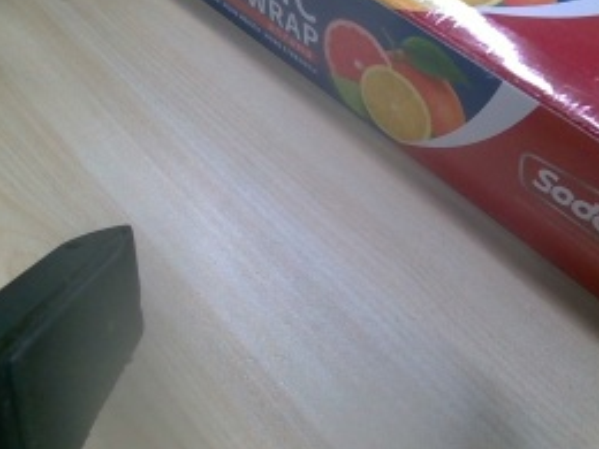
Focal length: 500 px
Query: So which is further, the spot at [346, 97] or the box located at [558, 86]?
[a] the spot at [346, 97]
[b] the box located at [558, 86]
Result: a
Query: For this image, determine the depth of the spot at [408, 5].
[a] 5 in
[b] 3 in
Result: a
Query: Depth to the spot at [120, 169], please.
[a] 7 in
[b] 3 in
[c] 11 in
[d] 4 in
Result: a
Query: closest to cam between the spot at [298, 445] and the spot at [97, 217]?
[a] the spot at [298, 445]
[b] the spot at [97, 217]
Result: a
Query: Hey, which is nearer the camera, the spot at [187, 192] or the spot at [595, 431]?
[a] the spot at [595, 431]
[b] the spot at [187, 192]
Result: a
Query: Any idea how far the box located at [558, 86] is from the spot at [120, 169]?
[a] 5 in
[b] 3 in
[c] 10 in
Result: a
